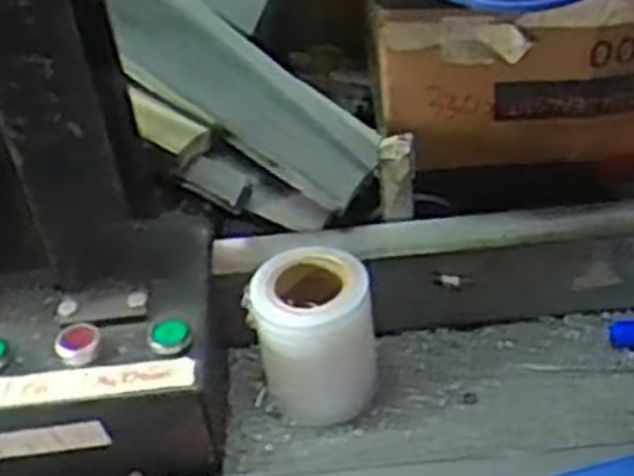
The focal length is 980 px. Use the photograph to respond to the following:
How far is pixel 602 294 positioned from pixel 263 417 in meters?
0.277

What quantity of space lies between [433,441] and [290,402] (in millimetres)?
112

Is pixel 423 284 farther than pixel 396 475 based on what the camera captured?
Yes

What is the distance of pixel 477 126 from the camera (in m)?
0.770

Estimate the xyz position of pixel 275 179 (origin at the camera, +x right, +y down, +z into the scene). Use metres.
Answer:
(-0.033, -0.045, 0.764)

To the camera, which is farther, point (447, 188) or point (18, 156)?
point (447, 188)

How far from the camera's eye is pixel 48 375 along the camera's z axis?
658 millimetres

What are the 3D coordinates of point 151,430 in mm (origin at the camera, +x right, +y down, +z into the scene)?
(-110, 128, 665)

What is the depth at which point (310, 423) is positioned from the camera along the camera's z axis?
0.716 metres

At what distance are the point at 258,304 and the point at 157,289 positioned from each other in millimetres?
88

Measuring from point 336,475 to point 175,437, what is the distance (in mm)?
111

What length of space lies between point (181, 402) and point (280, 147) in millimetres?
214

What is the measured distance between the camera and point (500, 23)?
2.270ft

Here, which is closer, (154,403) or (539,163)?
(154,403)

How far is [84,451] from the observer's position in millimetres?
673

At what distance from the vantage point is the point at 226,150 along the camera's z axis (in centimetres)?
76.3

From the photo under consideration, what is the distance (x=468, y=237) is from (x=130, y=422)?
27.3 cm

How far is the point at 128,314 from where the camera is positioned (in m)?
0.695

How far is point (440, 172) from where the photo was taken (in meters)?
0.797

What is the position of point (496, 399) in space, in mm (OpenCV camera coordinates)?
(130, 118, 713)

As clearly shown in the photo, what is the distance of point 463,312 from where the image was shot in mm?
765
